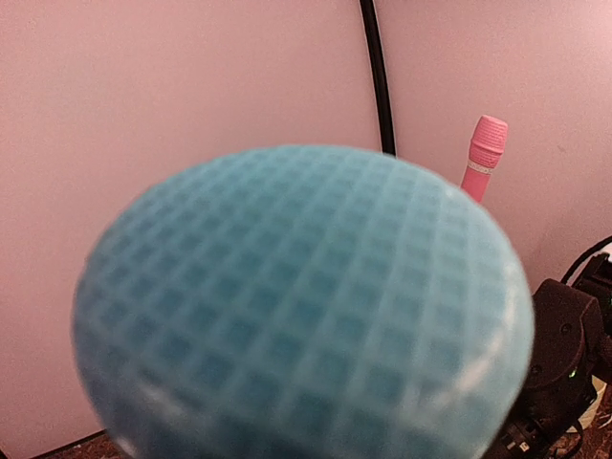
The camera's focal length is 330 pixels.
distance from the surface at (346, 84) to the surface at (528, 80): 47.2 centimeters.
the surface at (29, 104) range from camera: 37.4 centimeters.
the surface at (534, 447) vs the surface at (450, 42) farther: The surface at (450, 42).
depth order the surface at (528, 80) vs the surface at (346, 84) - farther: The surface at (346, 84).
